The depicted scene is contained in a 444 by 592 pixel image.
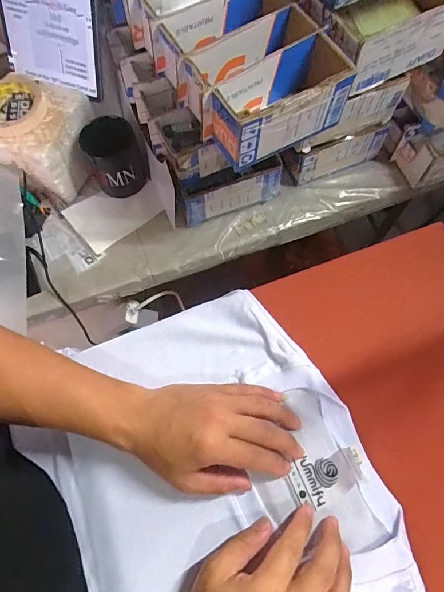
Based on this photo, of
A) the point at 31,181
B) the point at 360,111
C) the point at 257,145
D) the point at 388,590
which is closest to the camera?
the point at 388,590

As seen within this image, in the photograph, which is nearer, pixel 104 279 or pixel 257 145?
pixel 257 145

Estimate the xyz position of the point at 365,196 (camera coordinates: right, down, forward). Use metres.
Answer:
(0.233, -0.161, 0.641)

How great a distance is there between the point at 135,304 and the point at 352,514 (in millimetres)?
444

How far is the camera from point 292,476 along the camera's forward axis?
368mm

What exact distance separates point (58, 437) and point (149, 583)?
6.33 inches

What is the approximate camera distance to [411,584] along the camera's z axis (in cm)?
33.3

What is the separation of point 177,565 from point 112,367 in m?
0.192

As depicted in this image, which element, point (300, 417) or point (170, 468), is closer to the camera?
point (170, 468)

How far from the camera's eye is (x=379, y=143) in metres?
0.637

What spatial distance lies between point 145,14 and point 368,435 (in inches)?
22.09

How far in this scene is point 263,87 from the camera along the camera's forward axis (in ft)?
1.526

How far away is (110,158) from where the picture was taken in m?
0.571

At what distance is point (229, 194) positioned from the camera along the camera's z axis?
0.595 m

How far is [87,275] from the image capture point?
602mm

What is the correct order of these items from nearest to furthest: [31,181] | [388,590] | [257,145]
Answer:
[388,590] < [257,145] < [31,181]

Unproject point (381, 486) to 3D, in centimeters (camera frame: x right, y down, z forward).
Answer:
(14.7, 17.6, 36.4)

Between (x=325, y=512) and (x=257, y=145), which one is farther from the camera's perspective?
(x=257, y=145)

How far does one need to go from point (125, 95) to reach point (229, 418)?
0.515 metres

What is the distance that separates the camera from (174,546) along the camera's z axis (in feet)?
1.168

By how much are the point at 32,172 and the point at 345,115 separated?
1.542 feet

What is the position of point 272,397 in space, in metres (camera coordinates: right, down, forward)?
(0.050, 0.099, 0.386)

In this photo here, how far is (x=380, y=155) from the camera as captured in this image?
65.9 cm
